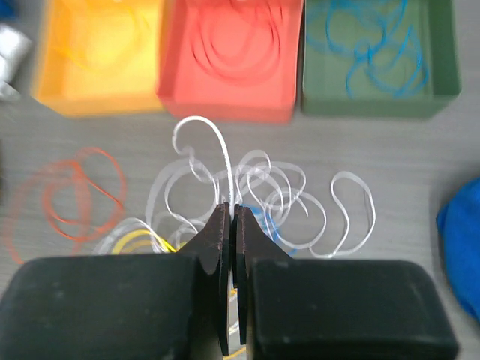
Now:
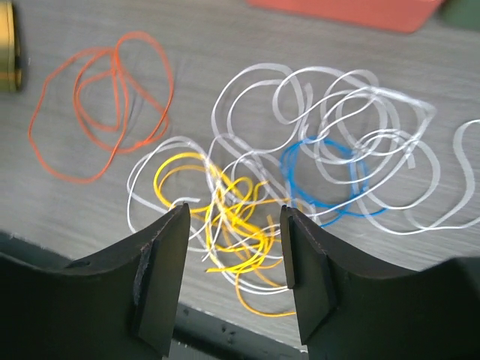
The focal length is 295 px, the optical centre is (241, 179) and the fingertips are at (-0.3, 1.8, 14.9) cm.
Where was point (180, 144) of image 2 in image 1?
[131, 225]
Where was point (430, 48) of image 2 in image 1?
[300, 131]
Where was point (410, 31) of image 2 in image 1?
[284, 122]
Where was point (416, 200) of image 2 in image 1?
[316, 237]
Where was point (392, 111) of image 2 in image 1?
[283, 176]
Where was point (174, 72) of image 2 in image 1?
[123, 171]
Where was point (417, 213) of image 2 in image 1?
[318, 247]
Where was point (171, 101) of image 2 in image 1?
[122, 193]
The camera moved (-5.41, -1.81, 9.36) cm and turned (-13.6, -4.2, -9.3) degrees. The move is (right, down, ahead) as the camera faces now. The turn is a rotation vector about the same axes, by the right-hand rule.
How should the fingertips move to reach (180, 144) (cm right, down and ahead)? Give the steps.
Same point in image 1: (131, 225)
Lens distortion: small
With the camera's turn undone = (131, 225) rotated by (13.6, 4.2, 9.3) degrees = (155, 138)
Disparity in x = 155 - 180 = -25 px
Pixels from centre = 155 - 241 = -86 px
Depth = (focal length * move right - pixels from centre * move ahead) / disparity = (295 * (-5.41) - (-86) * 9.36) / (-25) = (-1595.95 - (-804.96)) / (-25) = -790.99 / (-25) = 31.6 cm
Right of the camera = (x - centre x) * depth / focal length = (180 - 241) * 31.6 / 295 = -6.5 cm
Down from the camera = (y - centre y) * depth / focal length = (144 - 179) * 31.6 / 295 = -3.7 cm
Offset = (right, down, depth) - fingertips = (-6.5, -3.7, 31.6) - (-0.3, 1.8, 14.9) = (-6.2, -5.5, 16.7) cm
Would the fingertips close on that exact spot? no
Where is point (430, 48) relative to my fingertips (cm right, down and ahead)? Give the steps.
Same point in image 1: (300, 131)
Lens distortion: small
With the camera's turn undone = (300, 131) rotated by (13.6, 4.2, 9.3) degrees = (341, 67)
Disparity in x = 341 - 430 = -89 px
Pixels from centre = 341 - 241 = 100 px
Depth = (focal length * move right - pixels from centre * move ahead) / disparity = (295 * (-5.41) - 100 * 9.36) / (-89) = (-1595.95 - 936) / (-89) = -2531.95 / (-89) = 28.4 cm
Right of the camera ≈ 18.4 cm
Down from the camera ≈ -12.9 cm
Offset = (right, down, depth) - fingertips = (18.4, -12.9, 28.4) - (-0.3, 1.8, 14.9) = (18.7, -14.7, 13.5) cm
Would the fingertips close on that exact spot? no
